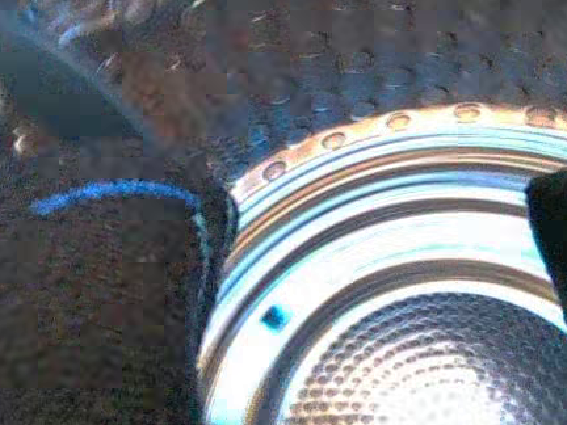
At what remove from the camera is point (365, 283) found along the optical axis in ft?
1.572

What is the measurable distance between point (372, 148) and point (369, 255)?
0.313 feet

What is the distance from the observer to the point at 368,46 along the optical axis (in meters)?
0.404

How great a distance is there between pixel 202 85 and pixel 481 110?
0.787 feet

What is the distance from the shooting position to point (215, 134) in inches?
17.94

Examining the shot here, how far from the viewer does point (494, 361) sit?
447 millimetres

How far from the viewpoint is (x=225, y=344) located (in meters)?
0.472

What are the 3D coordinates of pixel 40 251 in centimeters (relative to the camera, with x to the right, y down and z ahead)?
(-2.5, 0.4, 5.4)

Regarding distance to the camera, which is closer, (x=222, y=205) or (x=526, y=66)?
(x=222, y=205)

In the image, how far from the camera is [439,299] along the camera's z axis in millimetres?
469

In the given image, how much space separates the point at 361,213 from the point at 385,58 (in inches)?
5.48

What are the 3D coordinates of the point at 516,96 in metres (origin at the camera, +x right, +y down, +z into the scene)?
(0.197, -0.098, 0.442)

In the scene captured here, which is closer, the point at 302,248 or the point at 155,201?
the point at 155,201

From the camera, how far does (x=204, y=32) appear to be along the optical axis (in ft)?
1.177

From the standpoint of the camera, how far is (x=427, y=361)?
0.456m

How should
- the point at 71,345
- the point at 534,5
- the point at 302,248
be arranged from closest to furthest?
the point at 71,345 → the point at 534,5 → the point at 302,248

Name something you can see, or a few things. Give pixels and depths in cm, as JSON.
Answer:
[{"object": "washing machine drum", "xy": [421, 409], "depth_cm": 44.5}, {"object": "dark cloth", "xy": [41, 331], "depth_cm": 5.0}]

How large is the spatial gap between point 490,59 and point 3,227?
423mm
